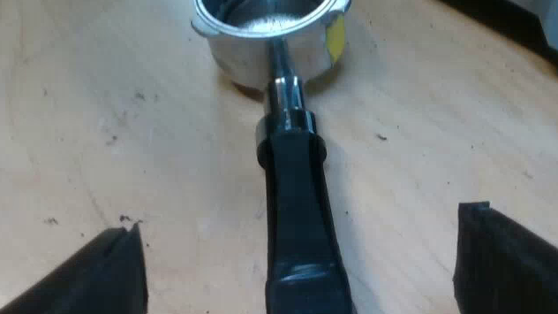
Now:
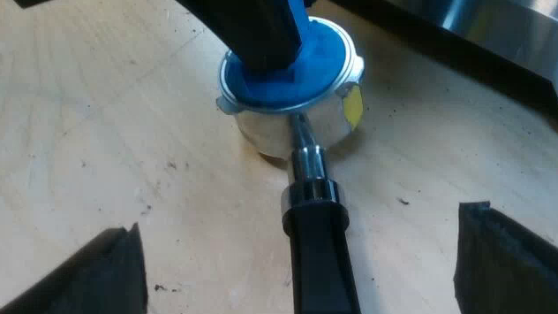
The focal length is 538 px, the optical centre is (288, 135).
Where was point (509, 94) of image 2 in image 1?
[495, 31]
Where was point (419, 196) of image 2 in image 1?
[398, 132]
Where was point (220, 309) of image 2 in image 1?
[188, 240]
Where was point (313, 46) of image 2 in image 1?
moved
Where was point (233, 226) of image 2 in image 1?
[204, 159]
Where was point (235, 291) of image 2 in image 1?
[204, 223]
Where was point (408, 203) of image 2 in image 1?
[386, 139]
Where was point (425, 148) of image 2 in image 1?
[405, 83]
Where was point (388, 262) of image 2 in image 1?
[364, 196]
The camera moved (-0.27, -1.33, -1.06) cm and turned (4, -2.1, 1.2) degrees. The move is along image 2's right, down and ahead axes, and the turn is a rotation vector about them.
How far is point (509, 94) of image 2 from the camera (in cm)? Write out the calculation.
Same point in image 1: (495, 31)
Lens distortion: small
With the camera's turn undone = (495, 31) rotated by (-4, 2.1, -1.2) degrees = (514, 64)
Parallax in y = 64 - 94 = -30 px
Pixels from centre = 64 - 135 = -71 px
Depth = (focal length * move down - pixels from centre * move ahead) / parallax = (538 * (-1.33) - (-71) * (-1.06)) / (-30) = (-715.54 - 75.26) / (-30) = -790.8 / (-30) = 26.4 cm
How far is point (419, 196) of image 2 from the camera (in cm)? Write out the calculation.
Same point in image 1: (398, 132)
Lens distortion: small
With the camera's turn undone = (398, 132) rotated by (-4, 2.1, -1.2) degrees = (419, 167)
Parallax in y = 167 - 196 = -29 px
Pixels from centre = 167 - 135 = 32 px
Depth = (focal length * move down - pixels from centre * move ahead) / parallax = (538 * (-1.33) - 32 * (-1.06)) / (-29) = (-715.54 - (-33.92)) / (-29) = -681.62 / (-29) = 23.5 cm
